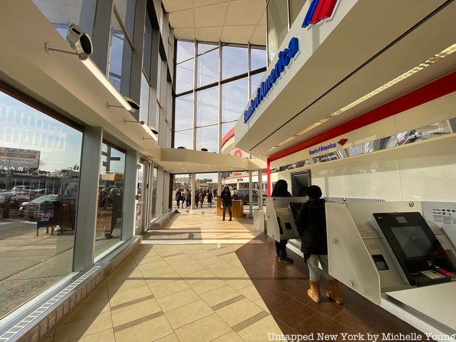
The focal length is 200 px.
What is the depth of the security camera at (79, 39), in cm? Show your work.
Endpoints: (69, 27), (91, 55)
True size: about 31.4 cm
Size in pixels = sqrt((91 - 69)^2 + (55 - 27)^2) = 36 px
Depth = focal length * true size / size in pixels = 200 * 31.4 / 36 = 174.4 cm
